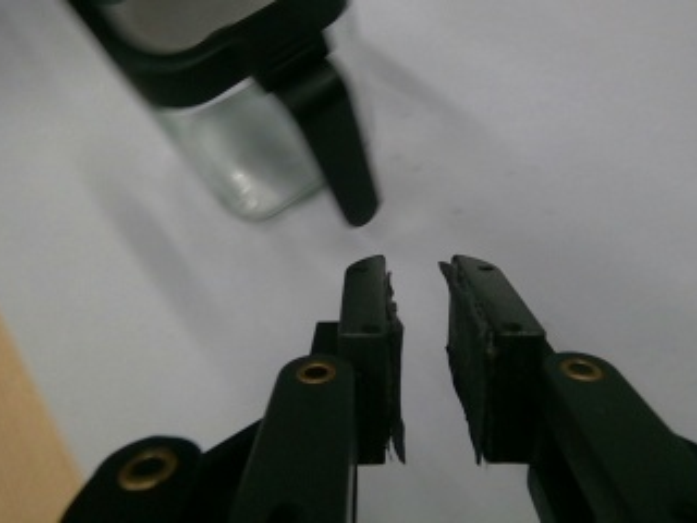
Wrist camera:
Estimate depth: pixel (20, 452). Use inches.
~7.0 inches.
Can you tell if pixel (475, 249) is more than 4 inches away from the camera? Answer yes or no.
Yes.
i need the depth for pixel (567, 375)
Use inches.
~2.6 inches.
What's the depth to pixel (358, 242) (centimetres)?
~18.7 centimetres.
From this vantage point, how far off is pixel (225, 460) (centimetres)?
~6.4 centimetres.
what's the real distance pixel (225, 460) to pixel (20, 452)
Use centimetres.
~15.9 centimetres.
